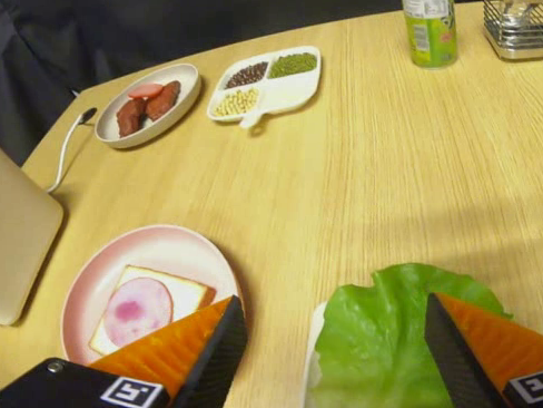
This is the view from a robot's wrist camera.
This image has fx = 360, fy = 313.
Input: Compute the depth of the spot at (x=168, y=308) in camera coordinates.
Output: 27.7 centimeters
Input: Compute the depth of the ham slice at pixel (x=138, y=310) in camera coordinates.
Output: 28.2 centimeters
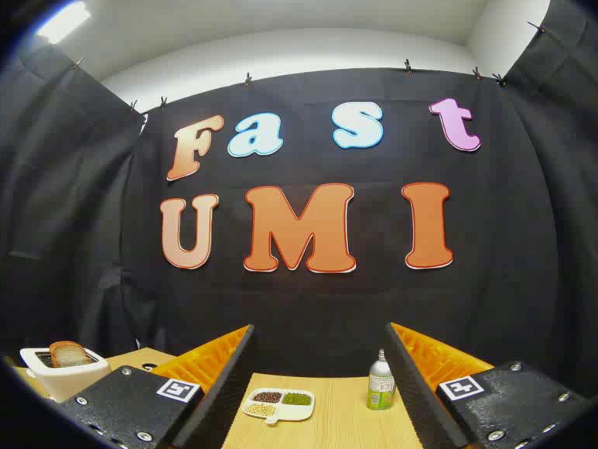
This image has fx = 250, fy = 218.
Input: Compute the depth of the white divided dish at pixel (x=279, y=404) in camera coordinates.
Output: 43.9 centimeters
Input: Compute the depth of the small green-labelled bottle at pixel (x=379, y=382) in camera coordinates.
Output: 39.6 centimeters
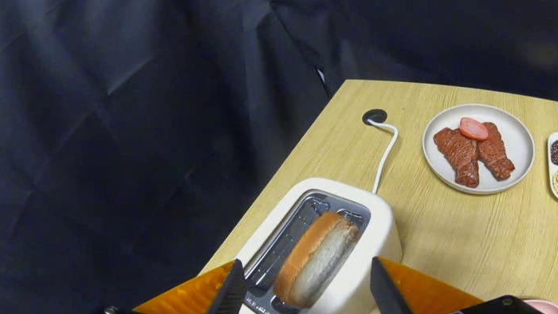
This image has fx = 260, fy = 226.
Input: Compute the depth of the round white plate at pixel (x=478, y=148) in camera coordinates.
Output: 33.4 centimeters
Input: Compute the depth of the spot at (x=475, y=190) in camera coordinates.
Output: 29.8 centimeters
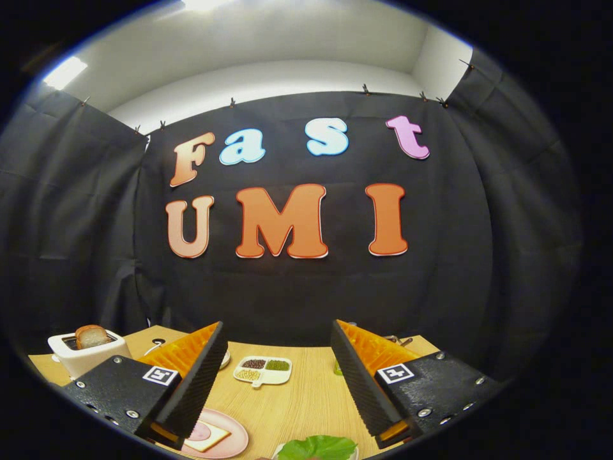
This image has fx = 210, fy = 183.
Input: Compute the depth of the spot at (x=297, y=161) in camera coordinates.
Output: 87.6 centimeters
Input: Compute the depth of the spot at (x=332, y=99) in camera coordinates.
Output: 94.5 centimeters
